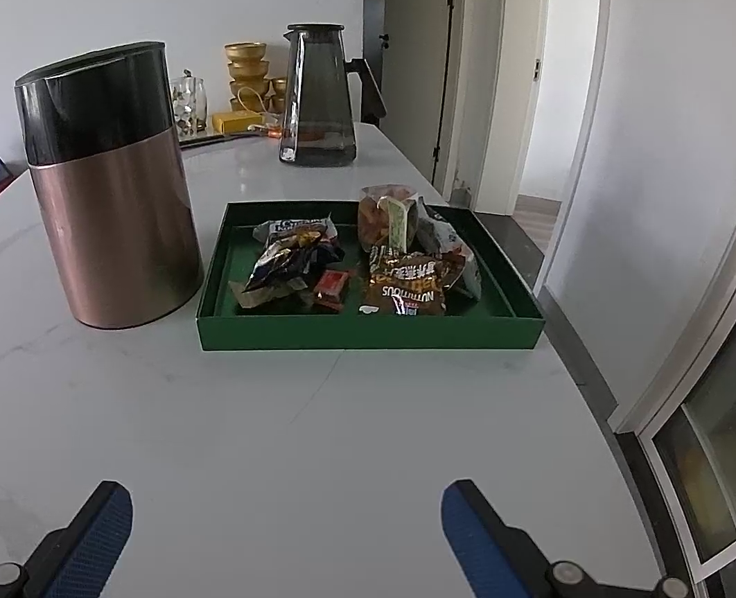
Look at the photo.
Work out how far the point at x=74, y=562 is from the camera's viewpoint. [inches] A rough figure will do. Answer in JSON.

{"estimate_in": 2}

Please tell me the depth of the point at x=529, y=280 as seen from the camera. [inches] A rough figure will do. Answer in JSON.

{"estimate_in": 78}

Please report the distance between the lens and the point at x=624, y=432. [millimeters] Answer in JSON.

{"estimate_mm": 1284}

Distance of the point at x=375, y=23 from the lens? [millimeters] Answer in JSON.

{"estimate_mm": 2737}

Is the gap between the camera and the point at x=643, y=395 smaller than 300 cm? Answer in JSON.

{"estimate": true}

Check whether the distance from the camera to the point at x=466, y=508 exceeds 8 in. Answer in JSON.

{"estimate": false}

